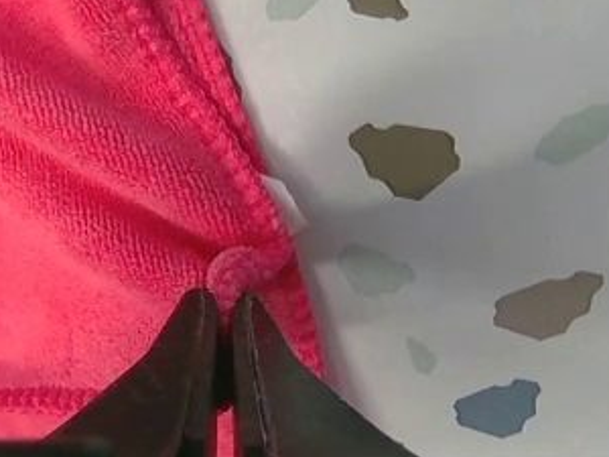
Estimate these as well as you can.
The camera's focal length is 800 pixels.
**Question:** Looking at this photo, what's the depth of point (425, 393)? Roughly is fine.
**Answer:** 171 mm

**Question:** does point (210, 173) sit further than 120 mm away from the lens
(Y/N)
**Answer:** Y

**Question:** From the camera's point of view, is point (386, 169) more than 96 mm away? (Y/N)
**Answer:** Y

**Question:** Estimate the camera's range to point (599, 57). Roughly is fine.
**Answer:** 132 mm

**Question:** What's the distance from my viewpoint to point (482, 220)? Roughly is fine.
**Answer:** 150 mm

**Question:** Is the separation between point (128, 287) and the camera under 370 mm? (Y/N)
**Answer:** Y

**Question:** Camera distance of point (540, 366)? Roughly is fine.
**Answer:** 160 mm

